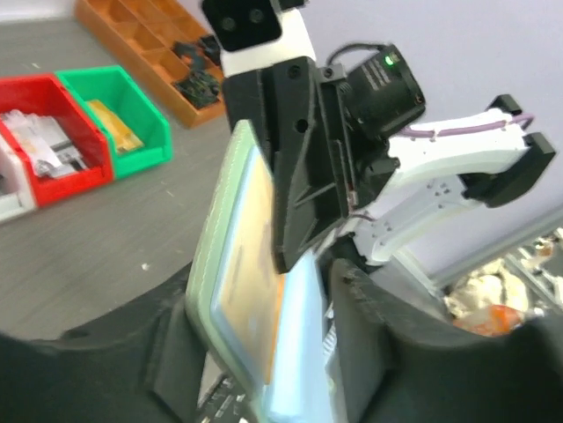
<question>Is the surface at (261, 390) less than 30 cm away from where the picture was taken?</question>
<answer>Yes.</answer>
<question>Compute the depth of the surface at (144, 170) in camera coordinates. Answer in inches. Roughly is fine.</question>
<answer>Approximately 26 in.</answer>
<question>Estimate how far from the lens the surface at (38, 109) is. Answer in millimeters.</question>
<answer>Approximately 583 mm.</answer>
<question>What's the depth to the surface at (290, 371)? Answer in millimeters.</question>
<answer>Approximately 157 mm.</answer>
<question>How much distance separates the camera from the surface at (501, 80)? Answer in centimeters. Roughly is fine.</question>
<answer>Approximately 73 cm.</answer>
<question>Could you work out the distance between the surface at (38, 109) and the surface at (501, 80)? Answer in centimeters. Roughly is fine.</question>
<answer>Approximately 82 cm.</answer>
